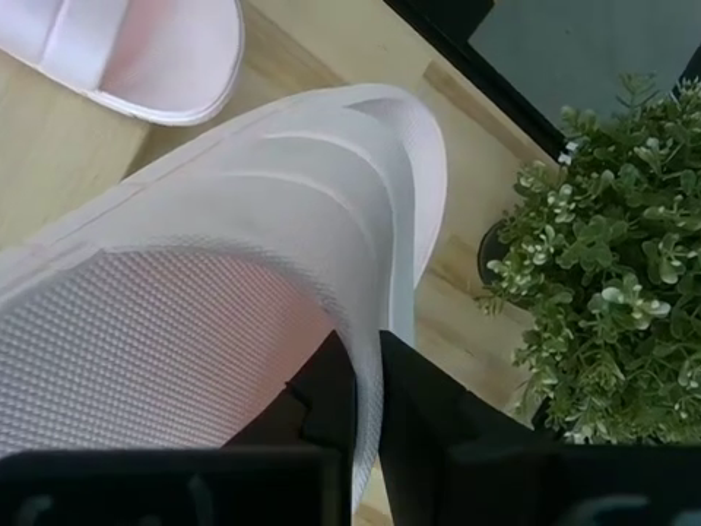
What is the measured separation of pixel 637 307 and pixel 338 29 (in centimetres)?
25.1

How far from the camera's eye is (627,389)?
0.22m

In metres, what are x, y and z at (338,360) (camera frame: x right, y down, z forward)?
(-0.002, 0.018, 0.087)

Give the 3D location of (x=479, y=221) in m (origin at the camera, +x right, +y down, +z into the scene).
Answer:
(0.098, -0.032, 0.369)

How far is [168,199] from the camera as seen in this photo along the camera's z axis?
89 millimetres

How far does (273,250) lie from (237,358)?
0.05 metres

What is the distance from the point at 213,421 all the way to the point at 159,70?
0.18 metres

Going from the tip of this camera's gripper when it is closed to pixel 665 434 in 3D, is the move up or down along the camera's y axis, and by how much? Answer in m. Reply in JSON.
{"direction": "down", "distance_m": 0.058}

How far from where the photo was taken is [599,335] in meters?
0.21

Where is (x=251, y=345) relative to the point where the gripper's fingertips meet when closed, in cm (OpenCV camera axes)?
(-2.8, 0.2, 1.4)

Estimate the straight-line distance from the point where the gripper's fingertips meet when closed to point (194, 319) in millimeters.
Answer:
40

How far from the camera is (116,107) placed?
224 millimetres

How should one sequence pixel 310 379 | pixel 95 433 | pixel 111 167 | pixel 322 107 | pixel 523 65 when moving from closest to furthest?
pixel 310 379
pixel 95 433
pixel 322 107
pixel 111 167
pixel 523 65

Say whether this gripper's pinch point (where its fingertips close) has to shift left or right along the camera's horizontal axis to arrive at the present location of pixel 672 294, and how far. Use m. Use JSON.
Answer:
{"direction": "right", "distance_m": 0.125}

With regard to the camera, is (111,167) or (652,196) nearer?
(652,196)

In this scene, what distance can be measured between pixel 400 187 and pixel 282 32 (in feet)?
0.72

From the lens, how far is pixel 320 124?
4.88 inches

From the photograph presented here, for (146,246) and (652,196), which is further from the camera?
(652,196)

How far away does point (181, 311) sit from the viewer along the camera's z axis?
107 millimetres

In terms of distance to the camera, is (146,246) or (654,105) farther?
(654,105)

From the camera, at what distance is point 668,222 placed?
0.672ft

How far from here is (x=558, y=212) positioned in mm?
225

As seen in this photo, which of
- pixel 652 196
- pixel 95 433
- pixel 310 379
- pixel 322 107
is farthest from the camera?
pixel 652 196

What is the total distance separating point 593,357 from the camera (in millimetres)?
225

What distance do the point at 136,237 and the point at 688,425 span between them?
9.40 inches

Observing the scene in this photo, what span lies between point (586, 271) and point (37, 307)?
0.699 feet

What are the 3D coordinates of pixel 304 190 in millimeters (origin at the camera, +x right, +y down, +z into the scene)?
(-10, -15, 99)
